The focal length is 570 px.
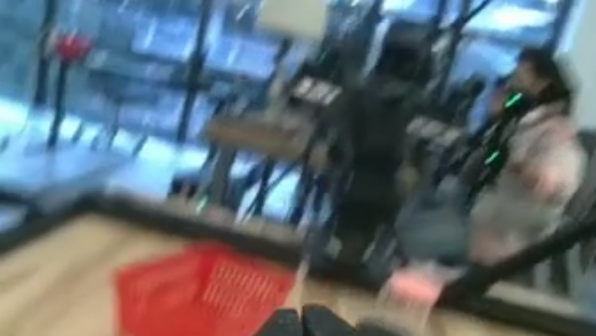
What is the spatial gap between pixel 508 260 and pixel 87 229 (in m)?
0.54

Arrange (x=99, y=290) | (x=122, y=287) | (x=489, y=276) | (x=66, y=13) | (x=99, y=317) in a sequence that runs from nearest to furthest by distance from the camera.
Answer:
(x=122, y=287) → (x=99, y=317) → (x=99, y=290) → (x=489, y=276) → (x=66, y=13)

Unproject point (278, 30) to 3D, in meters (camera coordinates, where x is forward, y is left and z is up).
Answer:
(2.268, 0.082, 0.519)

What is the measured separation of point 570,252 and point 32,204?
0.66 metres

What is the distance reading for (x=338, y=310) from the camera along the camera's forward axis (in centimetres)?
65.1

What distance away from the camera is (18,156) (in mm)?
4199

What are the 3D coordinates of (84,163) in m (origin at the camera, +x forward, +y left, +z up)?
(4.406, 1.685, 0.036)

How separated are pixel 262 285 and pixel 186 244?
219 millimetres

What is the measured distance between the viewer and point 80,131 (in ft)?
14.78

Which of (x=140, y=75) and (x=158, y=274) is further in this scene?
(x=140, y=75)

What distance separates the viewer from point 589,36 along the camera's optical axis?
2.82 meters

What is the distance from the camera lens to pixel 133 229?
2.509 ft

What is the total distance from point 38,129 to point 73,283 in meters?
4.50

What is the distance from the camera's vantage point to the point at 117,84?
4399 mm

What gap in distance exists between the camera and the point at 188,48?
4290 millimetres

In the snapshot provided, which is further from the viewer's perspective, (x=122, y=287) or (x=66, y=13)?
(x=66, y=13)

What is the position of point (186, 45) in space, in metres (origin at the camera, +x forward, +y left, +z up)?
(4.292, 0.831, 0.897)

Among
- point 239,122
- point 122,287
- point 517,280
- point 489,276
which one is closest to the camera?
point 122,287

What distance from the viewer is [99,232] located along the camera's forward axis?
71.9 cm

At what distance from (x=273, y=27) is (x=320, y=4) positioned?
19.7 cm

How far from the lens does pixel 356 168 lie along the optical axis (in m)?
0.70

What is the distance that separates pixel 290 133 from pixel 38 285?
1.66m

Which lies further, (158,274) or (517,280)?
(517,280)
